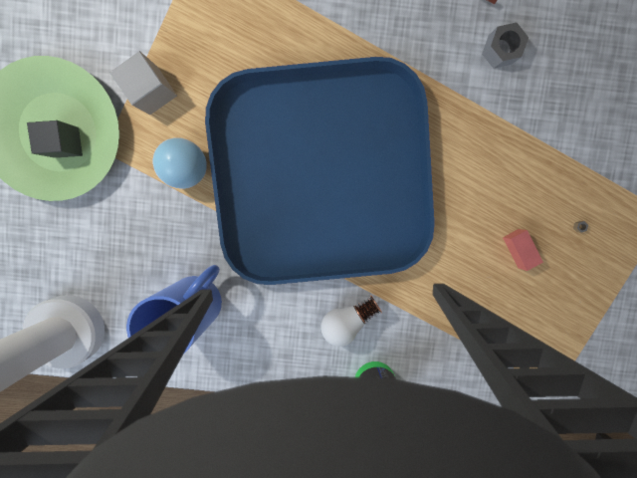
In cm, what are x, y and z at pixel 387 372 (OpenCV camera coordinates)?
(8.6, 16.6, 40.5)

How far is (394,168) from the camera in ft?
1.318

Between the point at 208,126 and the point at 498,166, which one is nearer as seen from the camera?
the point at 208,126

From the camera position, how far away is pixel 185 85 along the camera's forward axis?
15.48 inches

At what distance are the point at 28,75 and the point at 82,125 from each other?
0.249 ft

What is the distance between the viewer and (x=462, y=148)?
0.403 meters

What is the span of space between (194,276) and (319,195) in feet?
0.622

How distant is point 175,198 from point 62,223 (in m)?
0.147

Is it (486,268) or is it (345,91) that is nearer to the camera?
(345,91)

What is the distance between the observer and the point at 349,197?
1.329ft

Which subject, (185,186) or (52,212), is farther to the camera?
(52,212)

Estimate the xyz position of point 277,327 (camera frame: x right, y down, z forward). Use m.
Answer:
(-0.054, 0.115, 0.426)

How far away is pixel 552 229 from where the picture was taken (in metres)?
0.414

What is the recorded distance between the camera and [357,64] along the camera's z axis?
0.373 metres

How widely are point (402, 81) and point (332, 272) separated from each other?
246mm

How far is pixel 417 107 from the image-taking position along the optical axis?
39.4 cm

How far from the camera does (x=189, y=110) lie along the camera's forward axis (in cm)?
39.6
